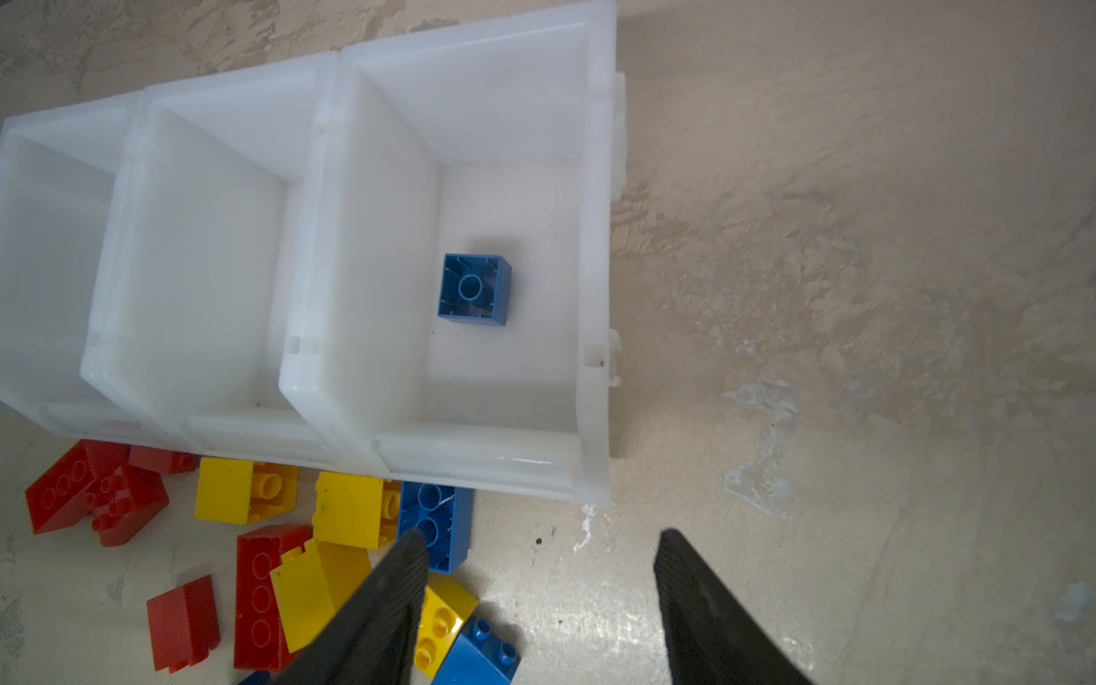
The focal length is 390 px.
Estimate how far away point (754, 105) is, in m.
0.20
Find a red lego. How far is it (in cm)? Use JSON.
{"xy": [184, 629], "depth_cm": 23.5}
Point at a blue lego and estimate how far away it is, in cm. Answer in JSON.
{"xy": [474, 301], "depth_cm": 20.1}
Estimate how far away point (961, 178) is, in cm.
17.5
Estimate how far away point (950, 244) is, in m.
0.17
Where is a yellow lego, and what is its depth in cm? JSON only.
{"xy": [245, 491], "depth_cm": 21.5}
